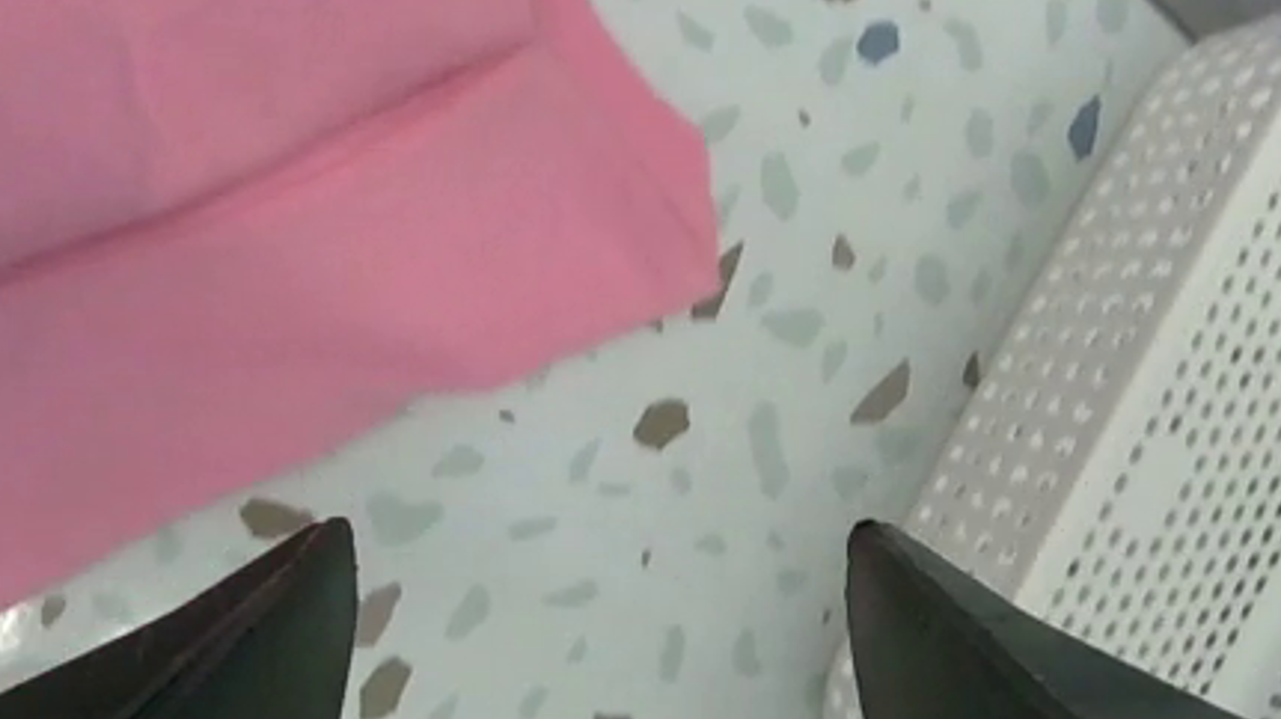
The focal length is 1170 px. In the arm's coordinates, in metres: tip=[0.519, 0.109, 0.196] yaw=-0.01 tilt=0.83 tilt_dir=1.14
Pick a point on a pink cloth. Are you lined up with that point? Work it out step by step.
Pink cloth: at (141, 105)
Where the gripper would land if lowered straight down: (326, 384)
Offset right in the picture ≈ -0.044 m
Offset up in the picture ≈ 0.071 m
Picture right, in the arm's axes = (cos(yaw), sin(yaw)) = (cos(-0.01), sin(-0.01)) = (1.000, -0.010)
Picture up, in the arm's axes = (-sin(yaw), cos(yaw)) = (0.010, 1.000)
Move = offset right * picture right + offset up * picture up = -0.044 * (1.000, -0.010) + 0.071 * (0.010, 1.000) = (-0.043, 0.071) m
Target = tip + move = (0.519, 0.109) + (-0.043, 0.071) = (0.476, 0.180) m
Distance to move = sqrt((-0.043)^2 + 0.071^2) = 0.083 m
Lined up (within 0.02 m)? 0.083 >= 0.02, so no
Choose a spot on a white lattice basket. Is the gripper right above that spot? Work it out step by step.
White lattice basket: at (1243, 453)
Where the gripper would land if lowered straight down: (326, 384)
Offset right in the picture ≈ 0.347 m
Offset up in the picture ≈ -0.043 m
Picture right, in the arm's axes = (cos(yaw), sin(yaw)) = (cos(-0.01), sin(-0.01)) = (1.000, -0.010)
Picture up, in the arm's axes = (-sin(yaw), cos(yaw)) = (0.010, 1.000)
Move = offset right * picture right + offset up * picture up = 0.347 * (1.000, -0.010) + (-0.043) * (0.010, 1.000) = (0.347, -0.046) m
Target = tip + move = (0.519, 0.109) + (0.347, -0.046) = (0.866, 0.063) m
Distance to move = sqrt(0.347^2 + (-0.046)^2) = 0.350 m
Lined up (within 0.02 m)? 0.350 >= 0.02, so no
